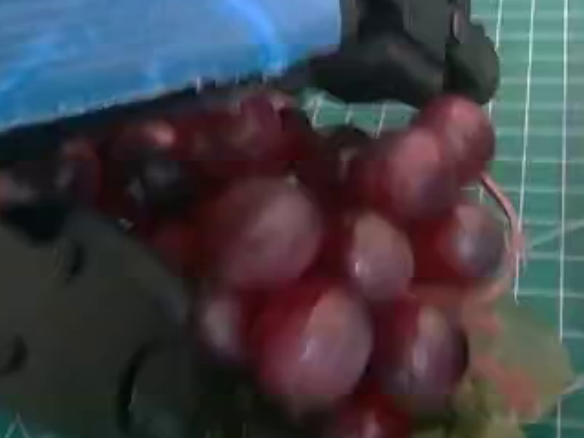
Input: does the camera sit more than 40 cm from the spot at pixel [541, 287]
Yes or no?
Output: no
Input: Which lies at the greater depth: the spot at pixel [575, 424] or the spot at pixel [553, 68]?
Output: spot at pixel [553, 68]
Input: Find the distance between the spot at pixel [508, 141] and the camera. (in centimeters)
Output: 18.5
Input: Which of the spot at pixel [522, 148] and the spot at pixel [546, 30] is the camera farther from?
Output: spot at pixel [546, 30]
Input: Under 8 cm from the camera, the spot at pixel [579, 181]? Yes or no?
Output: no
